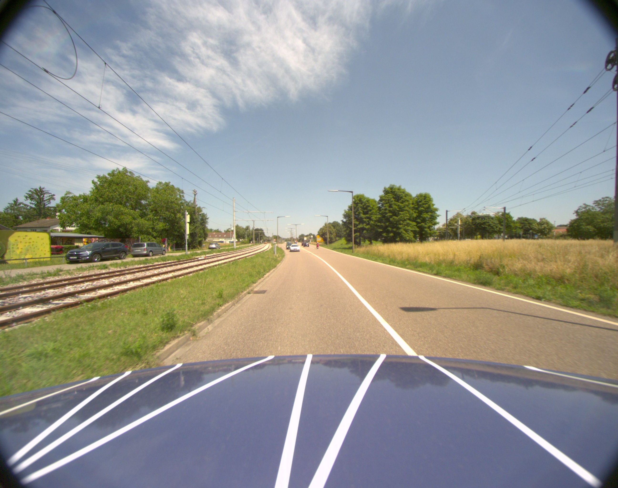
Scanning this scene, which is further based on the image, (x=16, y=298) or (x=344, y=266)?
(x=344, y=266)

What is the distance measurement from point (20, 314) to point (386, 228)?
121 feet

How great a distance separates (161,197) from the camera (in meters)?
34.8

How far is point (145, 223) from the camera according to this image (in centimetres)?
3387

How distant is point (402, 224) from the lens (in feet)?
115

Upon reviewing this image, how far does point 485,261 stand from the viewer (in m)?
9.16

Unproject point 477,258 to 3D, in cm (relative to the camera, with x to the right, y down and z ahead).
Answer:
(764, 56, 991)

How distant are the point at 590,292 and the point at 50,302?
46.5 ft

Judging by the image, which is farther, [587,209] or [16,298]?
[587,209]

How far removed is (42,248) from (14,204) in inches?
3773

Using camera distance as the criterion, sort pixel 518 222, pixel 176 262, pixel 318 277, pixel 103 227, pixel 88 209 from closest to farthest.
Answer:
1. pixel 318 277
2. pixel 176 262
3. pixel 88 209
4. pixel 103 227
5. pixel 518 222

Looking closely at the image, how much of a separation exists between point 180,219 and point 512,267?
1892 inches

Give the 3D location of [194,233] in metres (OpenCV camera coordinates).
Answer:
(-22.04, -2.47, 41.21)

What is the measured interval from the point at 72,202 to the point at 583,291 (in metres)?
50.9

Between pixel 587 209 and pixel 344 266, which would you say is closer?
pixel 344 266

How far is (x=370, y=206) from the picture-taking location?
137 ft

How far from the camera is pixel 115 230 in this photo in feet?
122

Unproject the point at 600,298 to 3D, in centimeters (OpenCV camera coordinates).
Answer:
(685, 122, 513)

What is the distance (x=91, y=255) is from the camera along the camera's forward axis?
1731 centimetres

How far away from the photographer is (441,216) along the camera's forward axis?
37.9 meters

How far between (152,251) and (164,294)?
75.3ft

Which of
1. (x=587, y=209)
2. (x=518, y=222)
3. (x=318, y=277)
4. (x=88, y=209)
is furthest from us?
(x=518, y=222)

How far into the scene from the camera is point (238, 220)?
4263cm
